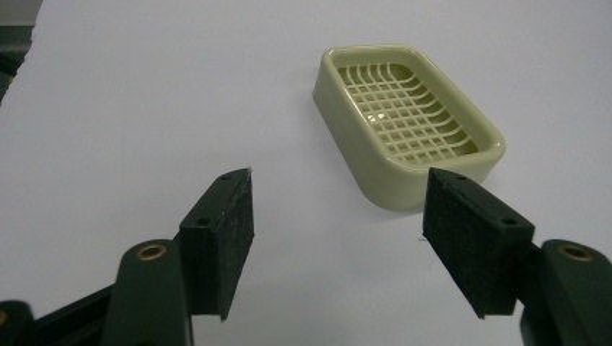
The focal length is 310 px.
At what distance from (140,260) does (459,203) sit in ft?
0.260

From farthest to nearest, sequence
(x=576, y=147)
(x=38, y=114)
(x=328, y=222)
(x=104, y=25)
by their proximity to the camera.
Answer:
(x=104, y=25)
(x=576, y=147)
(x=38, y=114)
(x=328, y=222)

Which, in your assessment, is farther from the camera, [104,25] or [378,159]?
[104,25]

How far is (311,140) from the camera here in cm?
20.8

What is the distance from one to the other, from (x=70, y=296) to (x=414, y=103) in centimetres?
22.8

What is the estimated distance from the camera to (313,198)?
179 mm

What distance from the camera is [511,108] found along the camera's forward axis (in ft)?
0.865

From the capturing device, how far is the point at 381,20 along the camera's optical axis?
1.106 ft

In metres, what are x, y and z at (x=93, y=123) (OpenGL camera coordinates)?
(-0.133, 0.031, -0.194)

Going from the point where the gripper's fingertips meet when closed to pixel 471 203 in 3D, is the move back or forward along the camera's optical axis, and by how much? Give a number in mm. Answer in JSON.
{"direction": "back", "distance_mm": 32}

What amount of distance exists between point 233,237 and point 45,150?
0.535 feet

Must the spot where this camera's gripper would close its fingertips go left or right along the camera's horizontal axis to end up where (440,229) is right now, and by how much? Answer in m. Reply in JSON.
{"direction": "right", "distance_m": 0.031}

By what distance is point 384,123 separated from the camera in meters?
0.205

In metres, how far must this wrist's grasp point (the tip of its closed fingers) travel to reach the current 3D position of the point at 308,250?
0.056

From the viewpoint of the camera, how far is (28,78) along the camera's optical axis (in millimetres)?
212

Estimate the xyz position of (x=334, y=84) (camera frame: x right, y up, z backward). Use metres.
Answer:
(0.018, 0.057, -0.202)

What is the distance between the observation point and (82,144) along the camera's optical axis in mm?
182

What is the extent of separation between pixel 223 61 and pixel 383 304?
0.213 metres

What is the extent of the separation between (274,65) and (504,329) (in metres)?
0.231

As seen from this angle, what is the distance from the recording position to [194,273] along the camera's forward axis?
0.071m

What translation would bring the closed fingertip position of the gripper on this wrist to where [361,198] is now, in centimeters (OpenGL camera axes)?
(2.3, -0.7, -7.0)

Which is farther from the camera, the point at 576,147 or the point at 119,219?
the point at 576,147

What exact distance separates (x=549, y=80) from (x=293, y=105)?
0.854ft

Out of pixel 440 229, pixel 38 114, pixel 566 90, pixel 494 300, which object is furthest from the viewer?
pixel 566 90

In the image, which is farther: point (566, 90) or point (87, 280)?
point (566, 90)

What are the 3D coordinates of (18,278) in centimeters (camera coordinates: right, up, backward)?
(-12.3, -4.5, -13.3)

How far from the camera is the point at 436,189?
0.097 m
